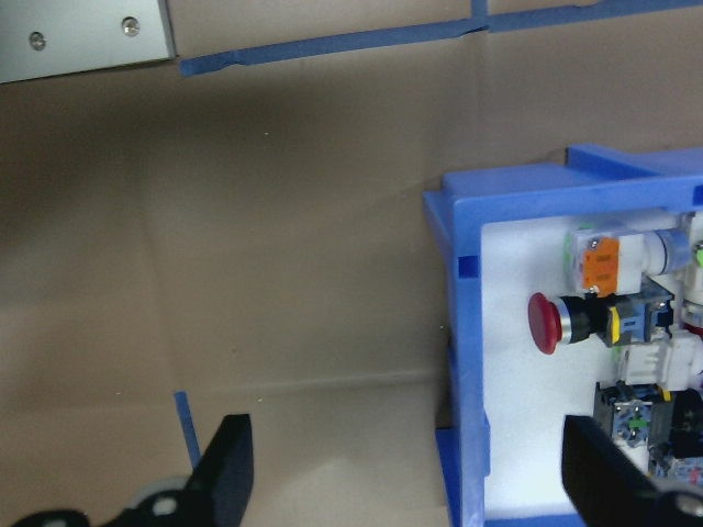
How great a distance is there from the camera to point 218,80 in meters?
0.322

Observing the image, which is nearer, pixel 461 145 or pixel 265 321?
pixel 461 145

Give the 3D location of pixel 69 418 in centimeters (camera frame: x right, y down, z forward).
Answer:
(-22.5, 12.2, 39.8)

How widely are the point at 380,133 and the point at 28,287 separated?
10.83 inches

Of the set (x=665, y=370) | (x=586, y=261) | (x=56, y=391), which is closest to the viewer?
(x=586, y=261)

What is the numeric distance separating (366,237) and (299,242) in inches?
1.83

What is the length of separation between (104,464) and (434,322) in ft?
0.951

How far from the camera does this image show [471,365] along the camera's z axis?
228 millimetres

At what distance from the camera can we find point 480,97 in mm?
322

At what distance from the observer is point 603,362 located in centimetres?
34.7

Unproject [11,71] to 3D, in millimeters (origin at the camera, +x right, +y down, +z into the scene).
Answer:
(-215, -120, 315)

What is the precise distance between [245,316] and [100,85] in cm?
18.0

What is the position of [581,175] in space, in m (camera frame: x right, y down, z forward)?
(0.130, -0.051, 0.293)

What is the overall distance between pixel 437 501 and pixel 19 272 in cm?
36.4

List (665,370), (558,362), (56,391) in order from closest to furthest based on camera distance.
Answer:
(665,370), (558,362), (56,391)

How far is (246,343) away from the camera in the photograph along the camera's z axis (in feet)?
1.235

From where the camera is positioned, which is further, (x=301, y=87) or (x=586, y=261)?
(x=301, y=87)

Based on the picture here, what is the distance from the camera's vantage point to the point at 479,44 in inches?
12.32

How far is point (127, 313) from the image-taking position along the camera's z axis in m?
0.371

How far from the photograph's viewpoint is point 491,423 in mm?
369

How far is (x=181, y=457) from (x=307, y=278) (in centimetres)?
18.4

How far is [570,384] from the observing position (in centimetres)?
35.6

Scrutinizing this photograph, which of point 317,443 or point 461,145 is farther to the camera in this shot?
point 317,443
